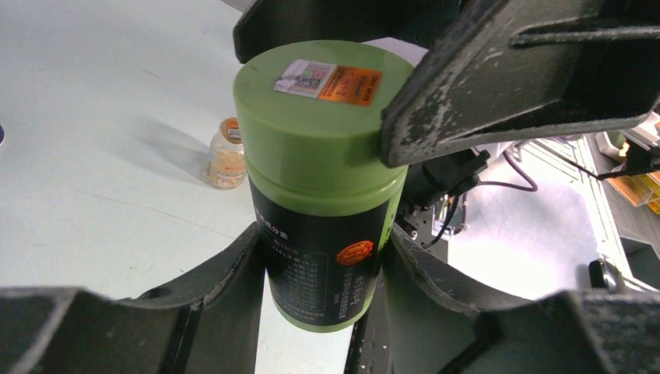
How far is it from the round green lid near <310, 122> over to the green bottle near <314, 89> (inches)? 0.6 in.
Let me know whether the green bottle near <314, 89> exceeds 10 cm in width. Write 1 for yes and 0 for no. 0
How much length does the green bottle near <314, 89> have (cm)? 10.6 cm.
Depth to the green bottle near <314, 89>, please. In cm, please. 8.6 cm.
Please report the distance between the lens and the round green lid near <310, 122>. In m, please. 0.076 m.
